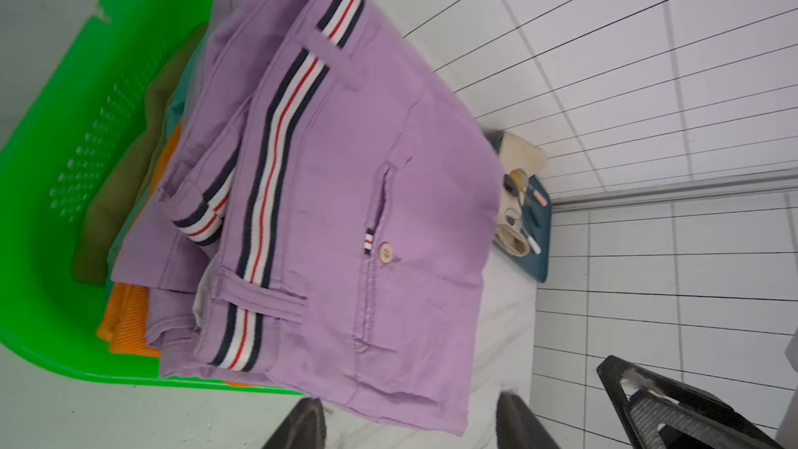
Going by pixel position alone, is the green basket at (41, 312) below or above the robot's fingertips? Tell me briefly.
In the photo, the green basket at (41, 312) is above the robot's fingertips.
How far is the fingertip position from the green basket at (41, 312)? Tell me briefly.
Distance from the fingertips to the green basket: 17.4 cm.
